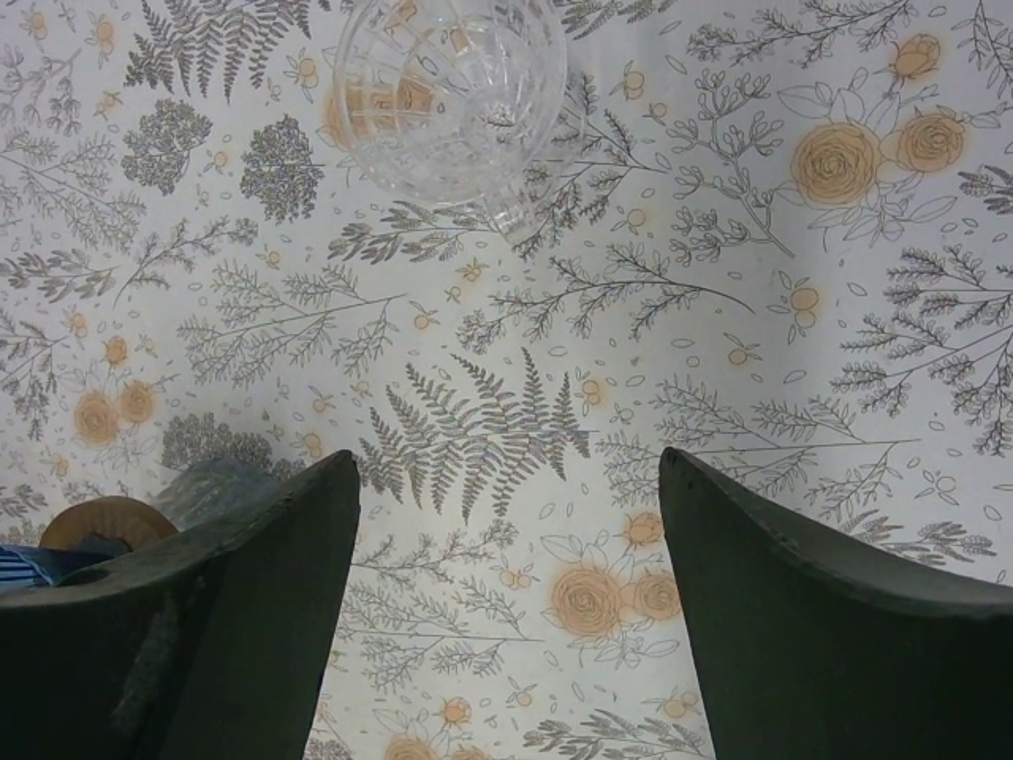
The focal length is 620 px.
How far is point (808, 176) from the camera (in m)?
0.302
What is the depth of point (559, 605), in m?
0.363
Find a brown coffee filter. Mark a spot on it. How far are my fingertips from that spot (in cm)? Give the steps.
Where the fingertips would meet: pixel (505, 467), depth ~ 14.9 cm
Brown coffee filter: pixel (117, 518), depth ~ 30.6 cm
Ahead = object depth - fingertip depth = 30.6 - 14.9 = 15.7 cm
Right of the fingertips ~ -19.5 cm
Down from the fingertips ~ 4.6 cm
Total distance = sqrt(ahead**2 + right**2 + down**2) = sqrt(15.7**2 + (-19.5)**2 + 4.6**2) = 25.5 cm
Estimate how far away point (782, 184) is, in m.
0.306
